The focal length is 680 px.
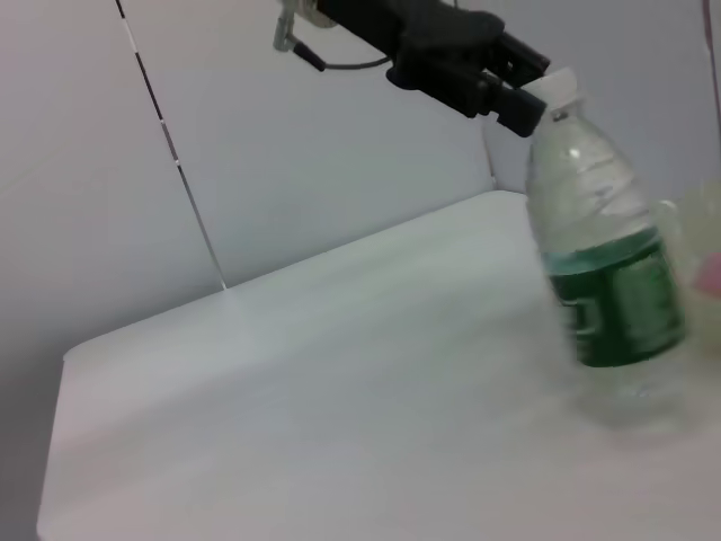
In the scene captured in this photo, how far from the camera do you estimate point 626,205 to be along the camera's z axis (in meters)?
0.358

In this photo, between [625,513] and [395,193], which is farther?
[395,193]

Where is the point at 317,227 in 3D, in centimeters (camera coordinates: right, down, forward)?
(-6.7, -5.9, 89.2)

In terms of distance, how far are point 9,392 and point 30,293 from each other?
0.412 ft

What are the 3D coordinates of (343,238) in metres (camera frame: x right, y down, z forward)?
(-0.034, -0.045, 0.908)

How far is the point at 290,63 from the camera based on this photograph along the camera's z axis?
0.825 metres

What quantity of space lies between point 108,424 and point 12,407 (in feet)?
1.045

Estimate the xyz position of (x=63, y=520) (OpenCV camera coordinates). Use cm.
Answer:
(-20.3, 16.5, 45.9)

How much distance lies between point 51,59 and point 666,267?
0.659 meters

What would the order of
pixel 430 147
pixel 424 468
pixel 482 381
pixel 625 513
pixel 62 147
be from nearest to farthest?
pixel 625 513
pixel 424 468
pixel 482 381
pixel 62 147
pixel 430 147

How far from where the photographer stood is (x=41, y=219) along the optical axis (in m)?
0.776

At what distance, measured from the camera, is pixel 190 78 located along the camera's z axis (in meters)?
0.790

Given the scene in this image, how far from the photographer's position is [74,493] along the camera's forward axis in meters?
0.489

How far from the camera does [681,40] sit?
0.567 metres

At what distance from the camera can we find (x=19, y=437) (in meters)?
0.835

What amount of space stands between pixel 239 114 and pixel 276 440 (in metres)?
0.465

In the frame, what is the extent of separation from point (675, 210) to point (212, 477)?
40.6 centimetres

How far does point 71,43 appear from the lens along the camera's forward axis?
2.424ft

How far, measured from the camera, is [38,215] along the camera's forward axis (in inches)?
30.49

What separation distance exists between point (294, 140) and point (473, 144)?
0.825 feet

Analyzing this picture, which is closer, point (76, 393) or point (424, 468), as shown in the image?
point (424, 468)

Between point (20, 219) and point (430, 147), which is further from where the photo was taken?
point (430, 147)

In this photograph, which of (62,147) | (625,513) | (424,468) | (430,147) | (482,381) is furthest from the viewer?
(430,147)
